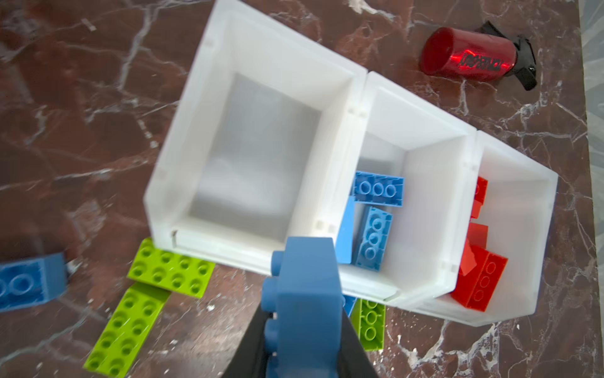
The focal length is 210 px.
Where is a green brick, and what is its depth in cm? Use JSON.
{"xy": [131, 323], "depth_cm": 17.9}
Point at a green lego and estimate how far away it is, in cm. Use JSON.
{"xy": [368, 317], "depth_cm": 23.9}
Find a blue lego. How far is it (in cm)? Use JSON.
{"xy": [376, 189], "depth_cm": 24.0}
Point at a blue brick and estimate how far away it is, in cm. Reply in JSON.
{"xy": [376, 223], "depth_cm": 25.0}
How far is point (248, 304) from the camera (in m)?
0.222
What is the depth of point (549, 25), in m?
0.347
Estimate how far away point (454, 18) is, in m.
0.298
